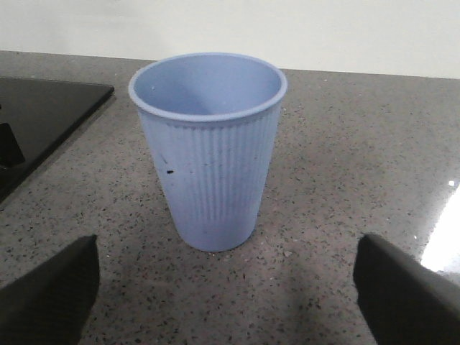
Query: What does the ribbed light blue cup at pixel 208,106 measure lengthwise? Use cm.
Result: 11.2
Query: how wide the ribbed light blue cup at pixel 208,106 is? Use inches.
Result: 2.7
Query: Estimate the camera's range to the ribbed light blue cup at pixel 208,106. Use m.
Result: 0.231
